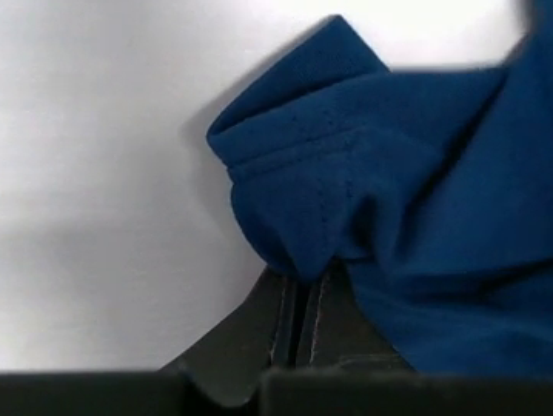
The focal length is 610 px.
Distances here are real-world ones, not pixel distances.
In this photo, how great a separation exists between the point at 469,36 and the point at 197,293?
0.087 meters

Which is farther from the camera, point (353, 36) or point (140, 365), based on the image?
point (140, 365)

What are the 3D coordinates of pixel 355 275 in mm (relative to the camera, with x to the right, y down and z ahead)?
(19, 16, 145)

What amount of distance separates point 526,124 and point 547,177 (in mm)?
16

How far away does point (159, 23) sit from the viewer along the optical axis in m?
0.120

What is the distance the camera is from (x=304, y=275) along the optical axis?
0.417 feet

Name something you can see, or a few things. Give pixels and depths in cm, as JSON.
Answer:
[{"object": "blue cloth", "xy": [298, 188], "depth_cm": 13.2}]

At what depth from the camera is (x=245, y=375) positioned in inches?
3.07

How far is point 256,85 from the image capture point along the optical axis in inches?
4.97

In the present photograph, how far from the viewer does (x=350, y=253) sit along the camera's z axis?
139 mm

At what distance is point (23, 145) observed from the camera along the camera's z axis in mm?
125

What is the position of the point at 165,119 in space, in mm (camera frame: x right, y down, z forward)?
(-23, -18, 128)

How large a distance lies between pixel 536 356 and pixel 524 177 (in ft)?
0.181

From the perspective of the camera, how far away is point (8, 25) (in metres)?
0.115

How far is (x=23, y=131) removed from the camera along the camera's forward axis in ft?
0.405

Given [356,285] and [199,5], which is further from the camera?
[356,285]

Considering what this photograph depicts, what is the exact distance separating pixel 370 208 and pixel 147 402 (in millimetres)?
104
